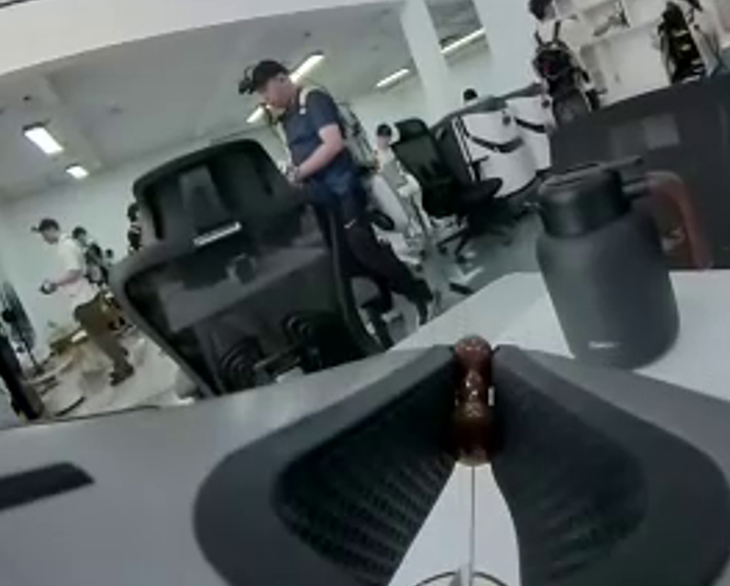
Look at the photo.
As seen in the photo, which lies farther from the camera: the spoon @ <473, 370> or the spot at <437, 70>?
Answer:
spot at <437, 70>
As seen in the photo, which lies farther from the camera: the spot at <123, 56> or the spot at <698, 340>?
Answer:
spot at <123, 56>
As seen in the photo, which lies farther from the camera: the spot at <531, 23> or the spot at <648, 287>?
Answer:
spot at <531, 23>
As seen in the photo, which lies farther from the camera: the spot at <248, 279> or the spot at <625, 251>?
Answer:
spot at <248, 279>
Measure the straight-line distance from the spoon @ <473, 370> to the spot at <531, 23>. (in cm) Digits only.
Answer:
409.5
